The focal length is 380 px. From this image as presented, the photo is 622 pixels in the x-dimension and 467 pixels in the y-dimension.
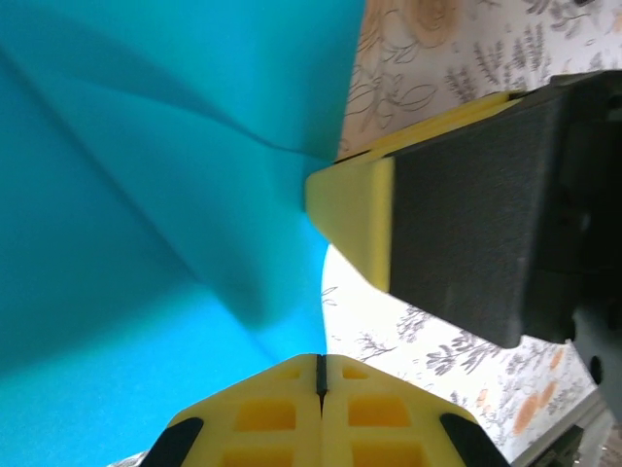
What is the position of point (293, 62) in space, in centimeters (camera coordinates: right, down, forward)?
(-0.6, -4.9, 10.8)

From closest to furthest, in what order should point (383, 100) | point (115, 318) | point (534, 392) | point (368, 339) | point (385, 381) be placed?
1. point (385, 381)
2. point (115, 318)
3. point (383, 100)
4. point (368, 339)
5. point (534, 392)

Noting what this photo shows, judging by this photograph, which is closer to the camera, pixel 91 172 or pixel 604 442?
pixel 91 172

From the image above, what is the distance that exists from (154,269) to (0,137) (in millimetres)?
43

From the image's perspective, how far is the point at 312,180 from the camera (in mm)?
115

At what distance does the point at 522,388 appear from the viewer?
303 millimetres

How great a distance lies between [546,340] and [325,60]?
9.9cm

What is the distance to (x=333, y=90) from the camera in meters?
0.119

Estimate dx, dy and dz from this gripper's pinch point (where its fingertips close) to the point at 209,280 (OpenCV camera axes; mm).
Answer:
(-32, -21, 15)

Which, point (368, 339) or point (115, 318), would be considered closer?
point (115, 318)

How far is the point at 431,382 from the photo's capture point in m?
0.209

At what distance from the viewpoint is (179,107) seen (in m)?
0.093

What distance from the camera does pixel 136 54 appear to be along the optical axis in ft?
0.278

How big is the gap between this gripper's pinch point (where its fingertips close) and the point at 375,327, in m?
0.076

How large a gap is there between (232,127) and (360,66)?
0.161ft

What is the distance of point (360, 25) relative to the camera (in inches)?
4.66

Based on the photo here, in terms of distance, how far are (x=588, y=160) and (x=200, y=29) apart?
94mm

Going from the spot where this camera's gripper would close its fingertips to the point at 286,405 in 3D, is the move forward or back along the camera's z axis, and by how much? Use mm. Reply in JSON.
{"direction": "back", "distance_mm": 24}

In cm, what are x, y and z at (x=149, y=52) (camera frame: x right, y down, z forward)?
(-3.8, -4.2, 8.6)

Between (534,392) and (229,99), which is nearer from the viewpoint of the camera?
(229,99)

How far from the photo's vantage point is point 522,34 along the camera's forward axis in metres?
0.172

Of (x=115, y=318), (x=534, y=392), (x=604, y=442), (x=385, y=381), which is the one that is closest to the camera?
(x=385, y=381)

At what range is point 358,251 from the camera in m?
0.101

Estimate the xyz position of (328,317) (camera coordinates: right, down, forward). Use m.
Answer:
(0.006, 0.032, 0.145)

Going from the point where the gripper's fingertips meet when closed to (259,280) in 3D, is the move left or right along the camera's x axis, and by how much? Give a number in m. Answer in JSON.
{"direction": "left", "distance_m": 0.019}

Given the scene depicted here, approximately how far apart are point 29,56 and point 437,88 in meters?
0.130

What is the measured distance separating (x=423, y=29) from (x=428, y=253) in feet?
0.296
